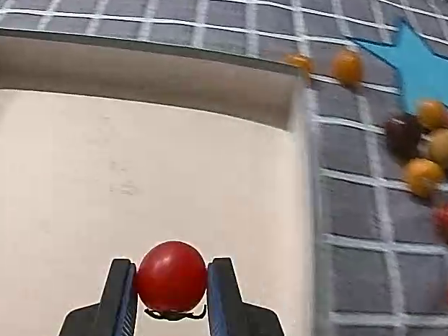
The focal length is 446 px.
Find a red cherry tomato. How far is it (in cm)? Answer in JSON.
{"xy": [170, 284], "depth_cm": 11.5}
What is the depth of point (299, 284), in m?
0.19
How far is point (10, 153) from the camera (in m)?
0.24
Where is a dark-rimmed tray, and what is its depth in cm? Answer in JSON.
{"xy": [95, 169], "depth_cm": 23.4}
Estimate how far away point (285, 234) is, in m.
0.22
